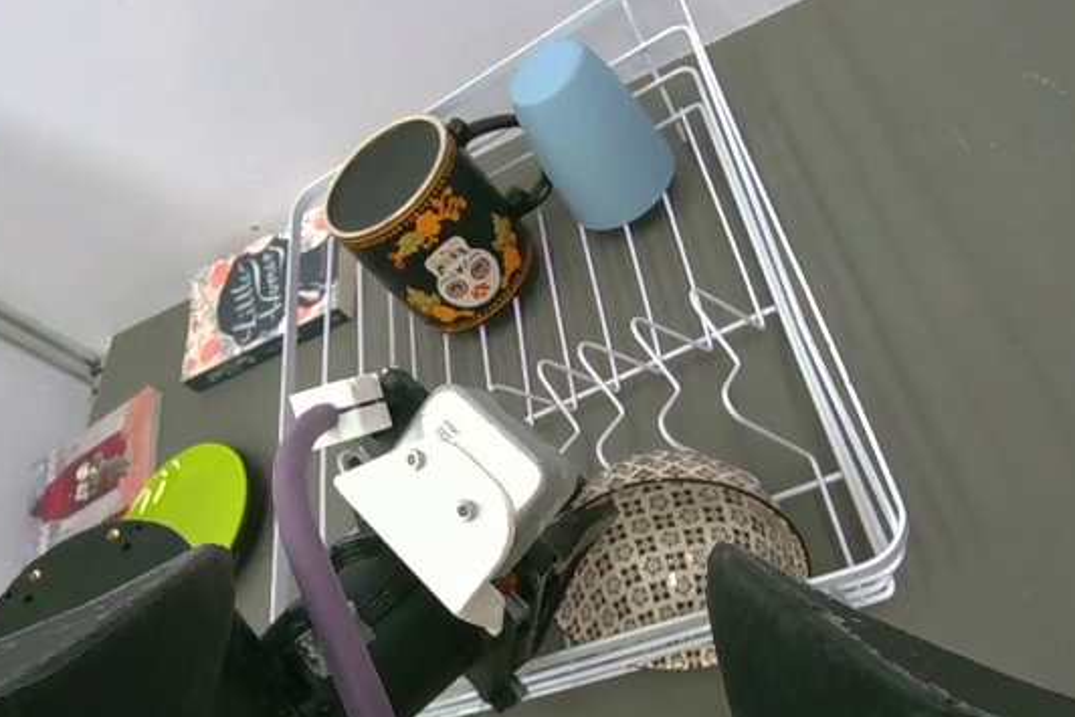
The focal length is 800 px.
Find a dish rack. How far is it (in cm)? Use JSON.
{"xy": [671, 330], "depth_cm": 48.9}
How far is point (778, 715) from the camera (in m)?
0.114
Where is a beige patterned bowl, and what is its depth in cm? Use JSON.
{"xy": [639, 578], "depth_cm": 31.9}
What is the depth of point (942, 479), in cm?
37.2
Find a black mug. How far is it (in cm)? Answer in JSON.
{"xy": [415, 209], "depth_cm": 48.4}
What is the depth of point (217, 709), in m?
0.207
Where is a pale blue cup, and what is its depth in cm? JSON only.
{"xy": [603, 152], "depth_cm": 48.4}
